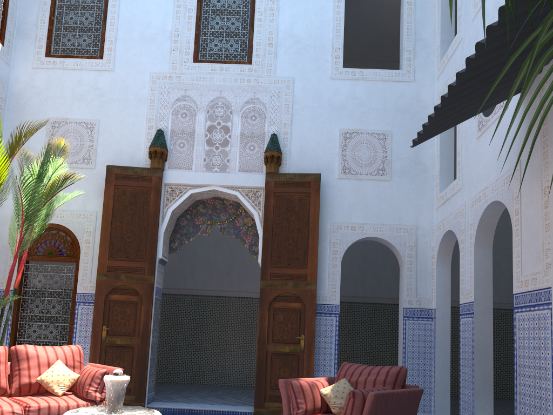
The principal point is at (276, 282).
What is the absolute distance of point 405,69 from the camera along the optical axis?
5116 mm

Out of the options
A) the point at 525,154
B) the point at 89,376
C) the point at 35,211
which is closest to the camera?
the point at 525,154

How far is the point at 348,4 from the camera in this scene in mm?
6300

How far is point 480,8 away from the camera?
3.94 meters

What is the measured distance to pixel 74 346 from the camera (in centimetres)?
385

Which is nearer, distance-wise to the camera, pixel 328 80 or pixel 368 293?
pixel 328 80

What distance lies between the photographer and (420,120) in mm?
5055

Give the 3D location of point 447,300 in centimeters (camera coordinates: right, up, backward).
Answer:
(172, -18, -475)

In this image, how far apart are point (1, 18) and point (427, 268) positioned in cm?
520

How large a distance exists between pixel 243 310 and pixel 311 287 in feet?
8.45

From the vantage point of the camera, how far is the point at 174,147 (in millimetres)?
5053

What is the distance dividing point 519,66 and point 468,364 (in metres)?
2.26

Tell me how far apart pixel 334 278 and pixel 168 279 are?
10.7 feet

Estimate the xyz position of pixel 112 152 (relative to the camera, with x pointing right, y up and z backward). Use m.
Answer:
(-1.75, 1.39, -5.06)

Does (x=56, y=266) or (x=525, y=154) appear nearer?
(x=525, y=154)

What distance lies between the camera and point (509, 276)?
7141 millimetres

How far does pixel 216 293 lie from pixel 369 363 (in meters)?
2.52

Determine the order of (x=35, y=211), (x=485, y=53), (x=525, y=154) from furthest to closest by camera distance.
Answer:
(x=35, y=211), (x=525, y=154), (x=485, y=53)

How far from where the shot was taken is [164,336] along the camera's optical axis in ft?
23.3

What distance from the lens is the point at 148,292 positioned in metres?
4.80

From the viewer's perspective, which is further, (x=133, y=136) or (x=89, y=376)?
(x=133, y=136)

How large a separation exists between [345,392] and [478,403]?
123cm

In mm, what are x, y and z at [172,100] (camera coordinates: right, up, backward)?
(-1130, 1967, -5114)
